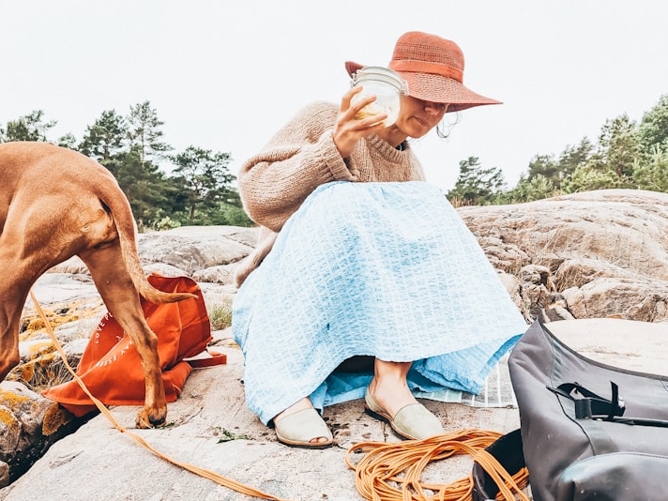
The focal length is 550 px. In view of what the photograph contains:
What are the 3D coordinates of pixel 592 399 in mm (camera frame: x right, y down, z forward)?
(566, 326, 1235)

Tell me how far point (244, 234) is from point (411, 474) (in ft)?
33.6

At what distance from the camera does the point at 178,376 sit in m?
2.80

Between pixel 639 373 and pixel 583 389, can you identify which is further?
pixel 639 373

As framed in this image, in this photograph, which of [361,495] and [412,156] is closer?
[361,495]

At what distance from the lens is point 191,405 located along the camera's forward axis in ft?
8.55

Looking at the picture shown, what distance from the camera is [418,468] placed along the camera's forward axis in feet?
5.55

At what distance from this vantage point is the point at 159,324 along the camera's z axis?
2.78 meters

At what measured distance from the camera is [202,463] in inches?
73.9

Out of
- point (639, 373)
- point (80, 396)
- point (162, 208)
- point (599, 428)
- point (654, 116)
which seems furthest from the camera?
point (654, 116)

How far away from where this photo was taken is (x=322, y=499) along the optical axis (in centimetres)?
160

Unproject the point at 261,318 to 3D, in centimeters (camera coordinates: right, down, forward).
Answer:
(-29, 27, 216)

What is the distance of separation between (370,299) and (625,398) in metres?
0.91

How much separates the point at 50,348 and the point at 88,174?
1616 mm

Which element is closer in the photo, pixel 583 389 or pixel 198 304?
pixel 583 389

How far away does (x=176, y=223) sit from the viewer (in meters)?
18.6

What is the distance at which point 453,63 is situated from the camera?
266 centimetres

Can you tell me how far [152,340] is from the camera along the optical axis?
2404mm

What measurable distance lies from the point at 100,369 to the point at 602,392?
7.16ft

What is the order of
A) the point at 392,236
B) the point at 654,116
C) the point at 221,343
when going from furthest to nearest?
the point at 654,116, the point at 221,343, the point at 392,236

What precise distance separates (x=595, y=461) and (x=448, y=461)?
3.00ft

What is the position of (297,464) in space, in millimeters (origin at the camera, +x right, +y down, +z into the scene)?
(-121, 708, 1810)

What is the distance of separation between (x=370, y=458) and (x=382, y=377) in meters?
0.41
